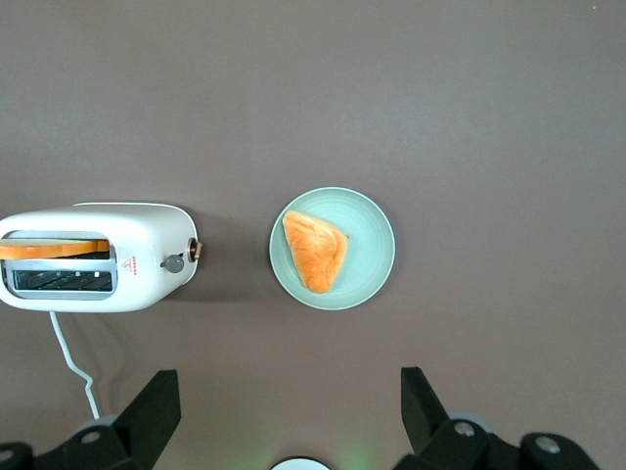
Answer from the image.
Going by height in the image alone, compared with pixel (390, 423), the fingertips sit higher.
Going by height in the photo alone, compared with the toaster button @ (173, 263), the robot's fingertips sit lower.
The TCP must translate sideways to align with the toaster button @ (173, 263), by 17.9 cm to the left.
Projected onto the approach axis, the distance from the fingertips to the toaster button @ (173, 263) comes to 33.3 cm.
